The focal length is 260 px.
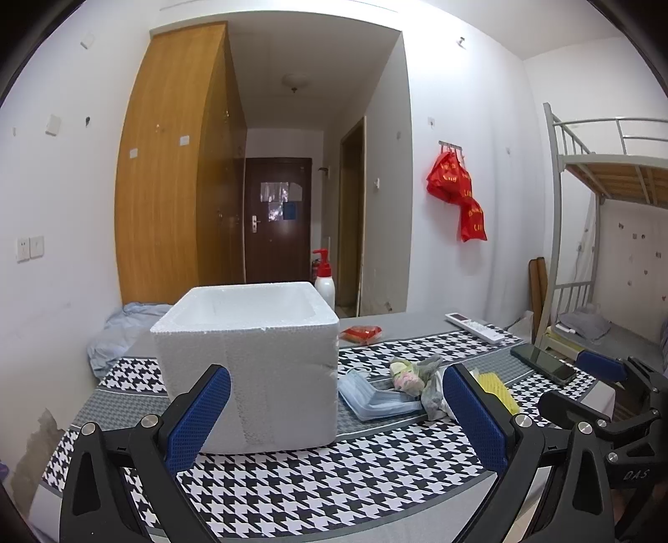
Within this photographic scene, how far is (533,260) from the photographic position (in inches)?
72.84

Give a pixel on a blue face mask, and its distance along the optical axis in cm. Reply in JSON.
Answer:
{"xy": [376, 397], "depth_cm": 30.8}

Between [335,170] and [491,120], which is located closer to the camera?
[491,120]

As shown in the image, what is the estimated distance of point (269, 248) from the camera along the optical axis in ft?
12.590

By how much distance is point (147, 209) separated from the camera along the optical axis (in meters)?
1.154

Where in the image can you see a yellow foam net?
(495,386)

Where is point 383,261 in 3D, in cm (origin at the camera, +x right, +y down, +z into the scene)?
(35.9, -21.6, 190.0)

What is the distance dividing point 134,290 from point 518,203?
9.561ft

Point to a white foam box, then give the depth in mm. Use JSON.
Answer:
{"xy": [251, 359], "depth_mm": 214}

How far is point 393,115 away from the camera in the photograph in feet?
4.952

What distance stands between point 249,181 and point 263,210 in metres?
0.518

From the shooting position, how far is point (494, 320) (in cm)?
187.1

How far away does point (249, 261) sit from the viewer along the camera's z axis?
380.5cm

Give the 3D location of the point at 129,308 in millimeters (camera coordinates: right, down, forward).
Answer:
(-1269, 110, 1199)

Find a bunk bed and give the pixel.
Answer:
[596,235]

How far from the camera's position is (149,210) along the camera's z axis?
3.804ft

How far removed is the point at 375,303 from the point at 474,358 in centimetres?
163.4

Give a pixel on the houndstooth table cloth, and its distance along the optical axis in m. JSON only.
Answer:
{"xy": [334, 472], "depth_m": 0.227}

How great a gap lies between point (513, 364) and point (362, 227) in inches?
79.39

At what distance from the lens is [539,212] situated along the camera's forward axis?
1765 mm

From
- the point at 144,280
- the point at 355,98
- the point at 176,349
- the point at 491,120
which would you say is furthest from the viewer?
the point at 355,98

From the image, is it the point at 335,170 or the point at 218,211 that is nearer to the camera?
the point at 218,211
